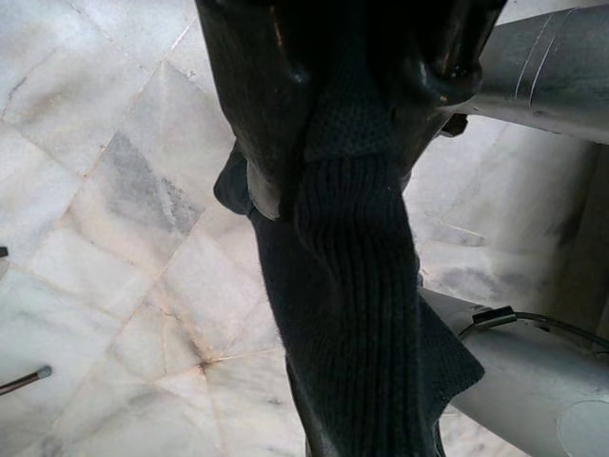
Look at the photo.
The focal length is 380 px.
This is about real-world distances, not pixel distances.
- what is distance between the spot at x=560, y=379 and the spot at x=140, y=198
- about 807mm
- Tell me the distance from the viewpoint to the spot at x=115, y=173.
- about 816mm
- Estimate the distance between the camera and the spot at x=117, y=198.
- about 831mm
